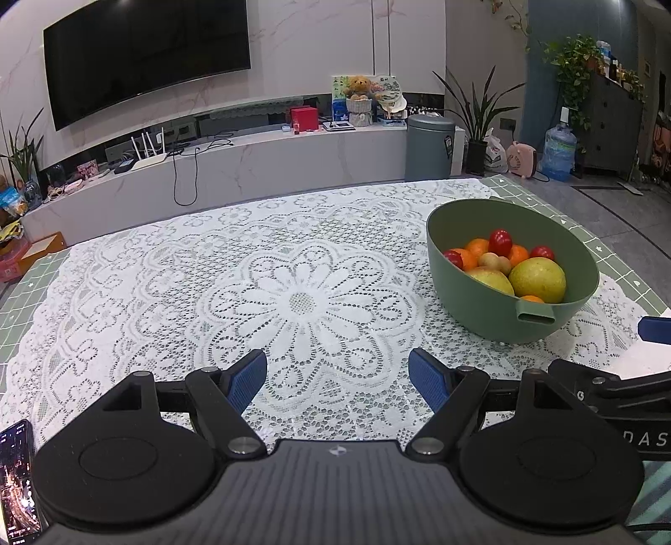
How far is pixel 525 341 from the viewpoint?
0.819 feet

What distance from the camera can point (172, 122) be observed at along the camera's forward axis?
140.5cm

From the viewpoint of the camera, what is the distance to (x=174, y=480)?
0.045m

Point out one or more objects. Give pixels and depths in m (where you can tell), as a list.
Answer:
- desk (50,273)
- white lace cloth (302,302)
- phone (16,481)
- TV (147,55): 1.055 m

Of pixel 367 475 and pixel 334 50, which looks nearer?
pixel 367 475

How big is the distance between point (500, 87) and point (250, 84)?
1669 mm

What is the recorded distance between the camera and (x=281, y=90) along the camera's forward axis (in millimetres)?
1480

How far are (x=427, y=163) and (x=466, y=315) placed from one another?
4.536 feet

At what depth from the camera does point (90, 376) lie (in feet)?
0.822

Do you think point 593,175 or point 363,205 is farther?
point 593,175

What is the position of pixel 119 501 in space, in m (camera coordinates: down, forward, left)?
(0.041, 0.036, 0.041)

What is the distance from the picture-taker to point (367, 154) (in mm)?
1568

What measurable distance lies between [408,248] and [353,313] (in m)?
0.145

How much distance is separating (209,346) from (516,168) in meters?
2.223

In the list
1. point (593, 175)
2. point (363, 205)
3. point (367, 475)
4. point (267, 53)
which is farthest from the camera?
point (593, 175)

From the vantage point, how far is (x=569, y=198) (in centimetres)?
159.3

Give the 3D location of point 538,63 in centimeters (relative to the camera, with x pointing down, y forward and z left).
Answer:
(-165.2, 156.4, -153.0)

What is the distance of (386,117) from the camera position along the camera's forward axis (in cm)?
160.4
